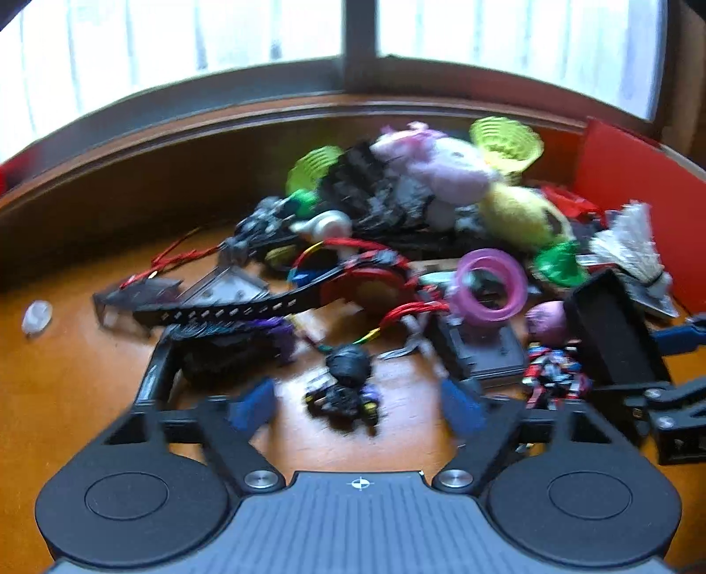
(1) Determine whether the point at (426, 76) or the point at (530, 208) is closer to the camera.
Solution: The point at (530, 208)
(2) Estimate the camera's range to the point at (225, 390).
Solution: Around 16.0 cm
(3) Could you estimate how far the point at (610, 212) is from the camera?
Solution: Around 27.8 cm
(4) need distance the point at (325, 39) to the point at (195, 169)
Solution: Around 32.4 cm
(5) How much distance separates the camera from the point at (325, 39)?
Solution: Around 39.1 cm
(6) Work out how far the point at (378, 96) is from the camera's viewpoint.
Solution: Around 32.6 cm
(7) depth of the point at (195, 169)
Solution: Around 26.5 cm
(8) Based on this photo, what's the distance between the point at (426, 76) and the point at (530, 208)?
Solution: Around 26.2 cm
